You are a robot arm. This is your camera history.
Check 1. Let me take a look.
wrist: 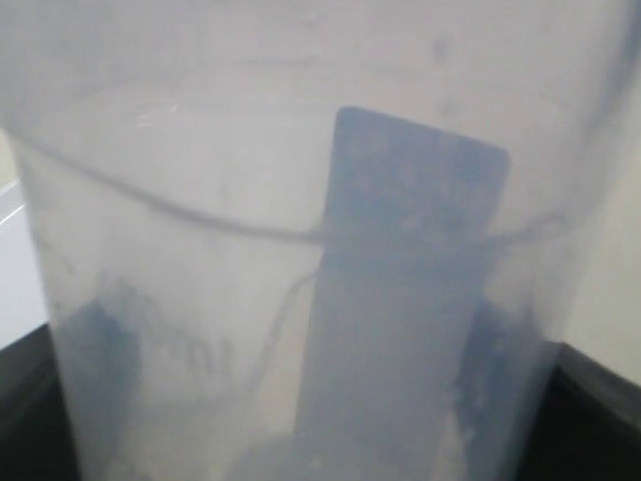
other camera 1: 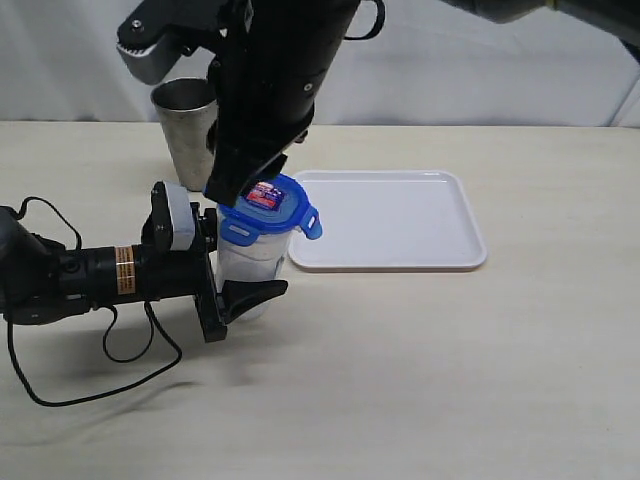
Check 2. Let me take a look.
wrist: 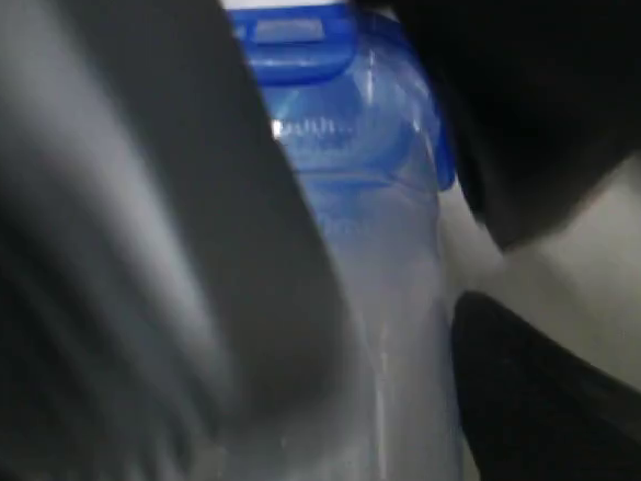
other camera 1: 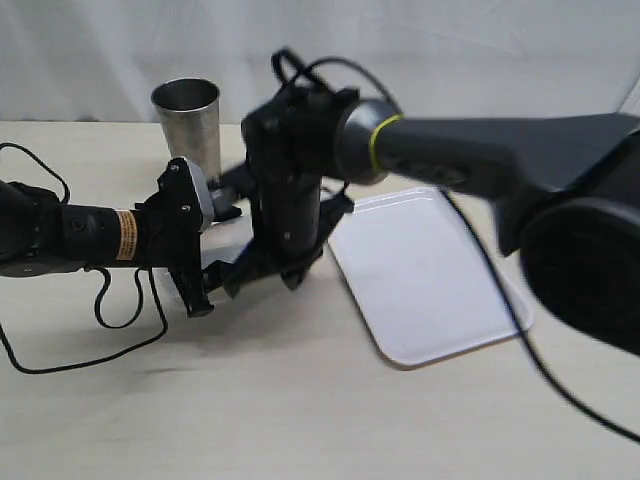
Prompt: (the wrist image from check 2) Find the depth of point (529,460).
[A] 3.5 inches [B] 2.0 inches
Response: [A]

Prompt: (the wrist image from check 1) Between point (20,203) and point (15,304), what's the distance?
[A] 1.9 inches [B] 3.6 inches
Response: [B]

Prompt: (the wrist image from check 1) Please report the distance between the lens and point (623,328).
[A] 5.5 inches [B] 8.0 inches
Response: [B]

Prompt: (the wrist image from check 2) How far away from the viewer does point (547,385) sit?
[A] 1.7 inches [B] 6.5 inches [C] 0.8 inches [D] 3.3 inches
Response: [D]

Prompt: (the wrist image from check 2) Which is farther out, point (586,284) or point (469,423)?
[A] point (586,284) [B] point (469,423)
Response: [A]

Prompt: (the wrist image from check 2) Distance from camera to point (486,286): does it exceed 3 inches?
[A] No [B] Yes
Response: [B]

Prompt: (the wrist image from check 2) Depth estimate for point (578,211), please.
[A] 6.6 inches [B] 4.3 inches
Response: [A]

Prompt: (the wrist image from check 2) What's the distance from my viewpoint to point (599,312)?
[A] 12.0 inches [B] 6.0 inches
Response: [B]

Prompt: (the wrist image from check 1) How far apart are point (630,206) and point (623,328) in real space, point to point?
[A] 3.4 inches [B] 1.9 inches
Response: [A]

